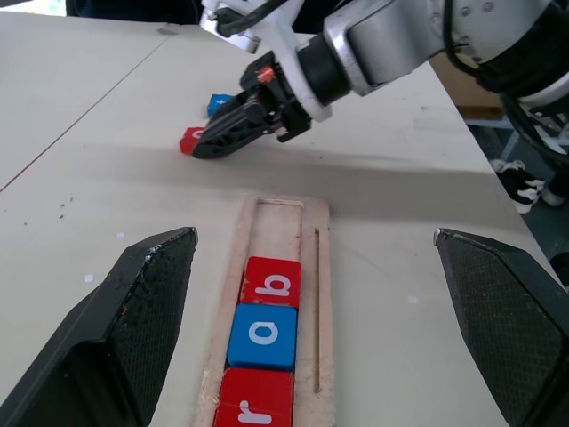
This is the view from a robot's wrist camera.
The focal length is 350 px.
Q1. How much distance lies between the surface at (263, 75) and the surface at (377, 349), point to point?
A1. 18.9 centimetres

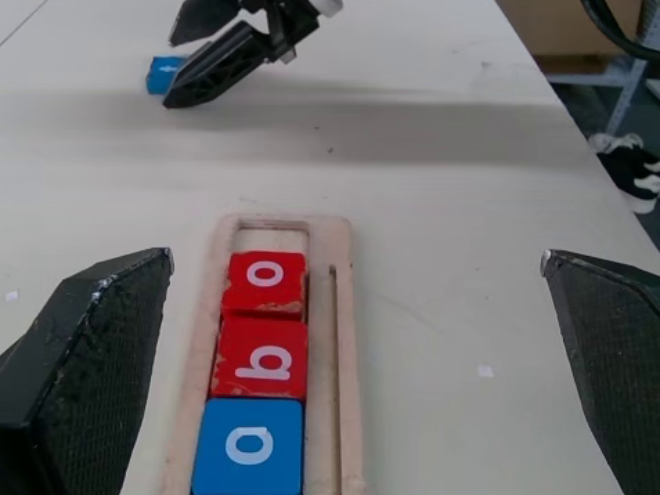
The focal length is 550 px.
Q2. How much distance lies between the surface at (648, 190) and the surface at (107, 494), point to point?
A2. 153.4 centimetres

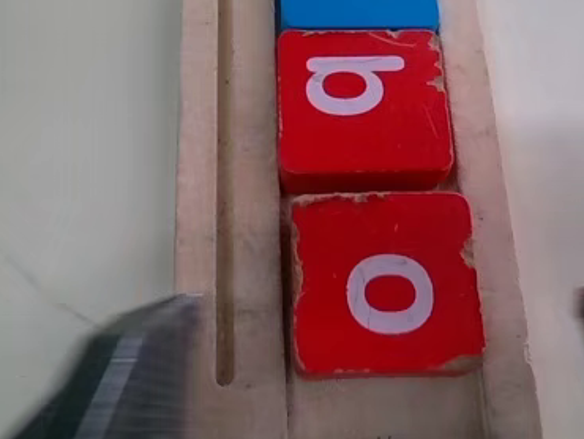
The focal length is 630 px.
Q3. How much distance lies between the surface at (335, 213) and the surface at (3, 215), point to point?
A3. 6.4 centimetres

